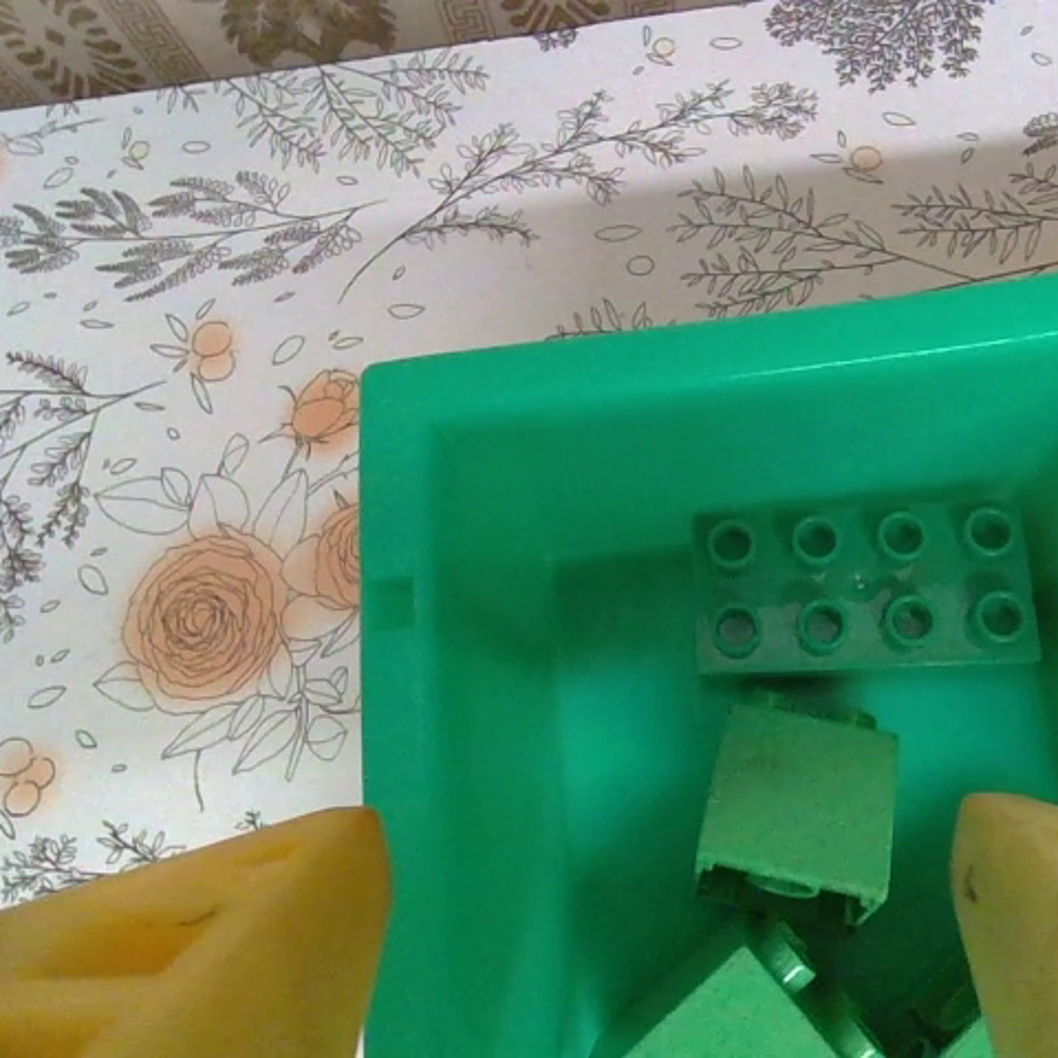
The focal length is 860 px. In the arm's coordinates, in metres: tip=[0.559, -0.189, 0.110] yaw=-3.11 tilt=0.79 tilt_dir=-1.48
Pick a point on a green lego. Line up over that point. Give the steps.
Green lego: at (838, 585)
Spot straight below the gripper: (689, 838)
Offset right in the picture ≈ 0.029 m
Offset up in the picture ≈ 0.044 m
Picture right, in the arm's axes = (cos(yaw), sin(yaw)) = (cos(-3.11), sin(-3.11)) = (-1.000, -0.032)
Picture up, in the arm's axes = (-sin(yaw), cos(yaw)) = (0.032, -1.000)
Move = offset right * picture right + offset up * picture up = 0.029 * (-1.000, -0.032) + 0.044 * (0.032, -1.000) = (-0.028, -0.045) m
New position = tip + move = (0.559, -0.189) + (-0.028, -0.045) = (0.531, -0.234) m
Length of the move = sqrt((-0.028)^2 + (-0.045)^2) = 0.053 m
Lined up to begin with (within 0.02 m)? 0.053 >= 0.02, so no
